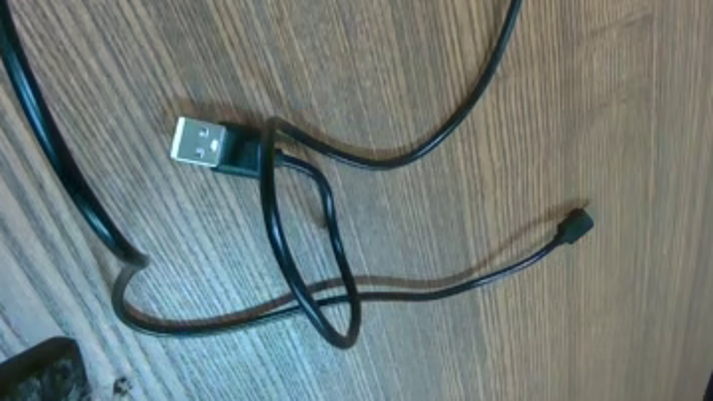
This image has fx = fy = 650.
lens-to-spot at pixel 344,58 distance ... 20 centimetres
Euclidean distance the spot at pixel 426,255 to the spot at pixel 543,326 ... 10 centimetres
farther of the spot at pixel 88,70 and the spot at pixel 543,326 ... The spot at pixel 543,326
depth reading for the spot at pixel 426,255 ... 26 centimetres
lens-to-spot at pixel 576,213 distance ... 29 centimetres
